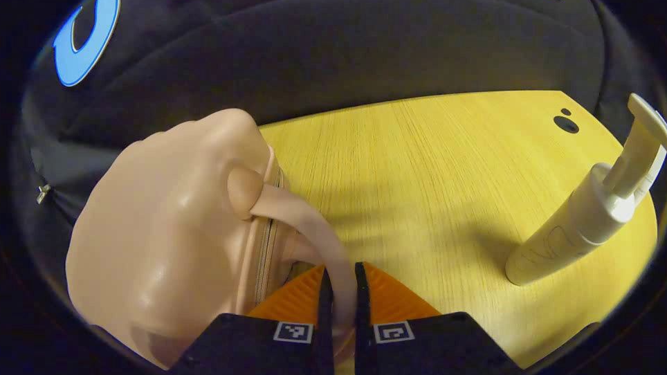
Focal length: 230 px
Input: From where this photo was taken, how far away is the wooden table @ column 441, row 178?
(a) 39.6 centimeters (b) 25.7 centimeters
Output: b
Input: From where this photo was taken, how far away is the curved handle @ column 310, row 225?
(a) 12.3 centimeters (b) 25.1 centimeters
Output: a
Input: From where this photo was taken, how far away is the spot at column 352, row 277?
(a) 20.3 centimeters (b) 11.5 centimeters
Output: b
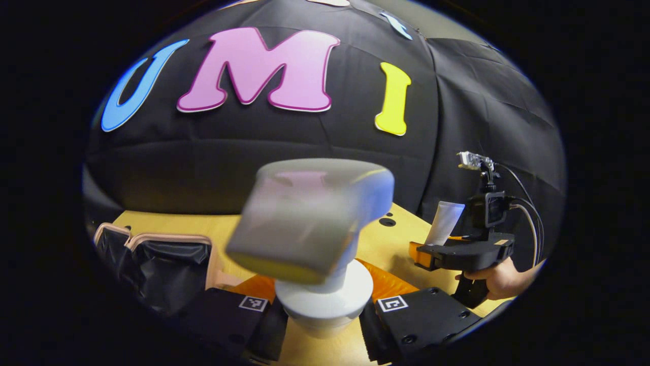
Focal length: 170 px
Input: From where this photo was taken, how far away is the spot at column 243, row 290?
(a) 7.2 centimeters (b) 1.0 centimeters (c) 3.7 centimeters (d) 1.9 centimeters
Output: a
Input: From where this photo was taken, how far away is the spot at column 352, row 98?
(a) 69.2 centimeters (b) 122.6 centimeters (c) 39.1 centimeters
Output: c
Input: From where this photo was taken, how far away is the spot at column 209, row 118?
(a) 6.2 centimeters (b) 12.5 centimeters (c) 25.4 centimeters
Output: c
